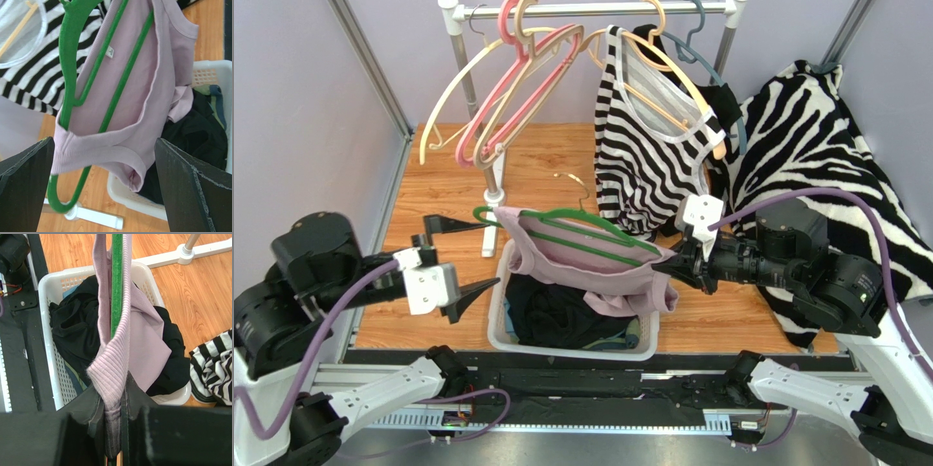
Operator question: is the basket located at 230,96 on the right of the gripper?
=> yes
What's the camera depth reading for the basket located at 230,96? (in inches)
=> Estimated at 17.5 inches.
